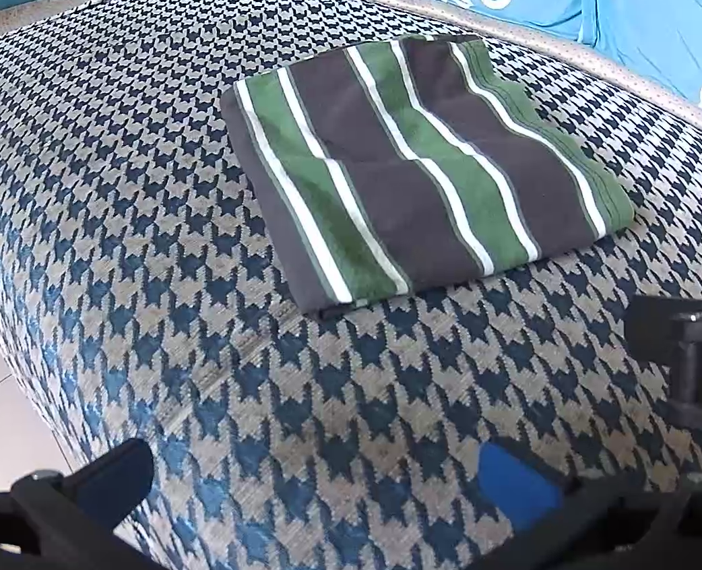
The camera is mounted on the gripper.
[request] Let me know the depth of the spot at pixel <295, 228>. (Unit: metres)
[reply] Looks like 0.232 metres.
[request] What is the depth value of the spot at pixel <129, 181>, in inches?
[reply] The depth is 11.4 inches.
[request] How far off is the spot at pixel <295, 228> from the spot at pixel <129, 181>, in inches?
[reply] About 5.2 inches, straight-line.
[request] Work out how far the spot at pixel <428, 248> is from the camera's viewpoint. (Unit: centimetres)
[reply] It's about 23.8 centimetres away.
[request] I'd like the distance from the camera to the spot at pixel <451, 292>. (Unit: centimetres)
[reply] It's roughly 23.7 centimetres from the lens.
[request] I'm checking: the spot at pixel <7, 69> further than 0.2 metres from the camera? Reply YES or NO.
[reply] YES
